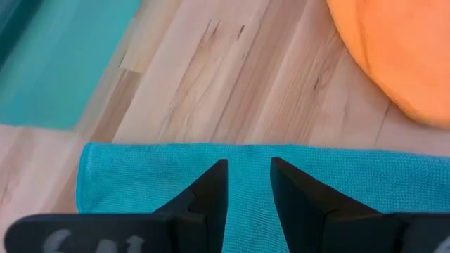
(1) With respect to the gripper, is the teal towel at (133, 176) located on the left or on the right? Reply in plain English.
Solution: My answer: left.
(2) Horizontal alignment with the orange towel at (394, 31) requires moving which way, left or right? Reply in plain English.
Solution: Right!
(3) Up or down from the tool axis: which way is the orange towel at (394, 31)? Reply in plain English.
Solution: The gripper should go up.
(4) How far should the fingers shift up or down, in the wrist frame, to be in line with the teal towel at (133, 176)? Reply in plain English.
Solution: Roughly 5.4 cm down.
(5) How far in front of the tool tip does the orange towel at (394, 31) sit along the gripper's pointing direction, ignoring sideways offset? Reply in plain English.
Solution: Estimated 9.5 cm.
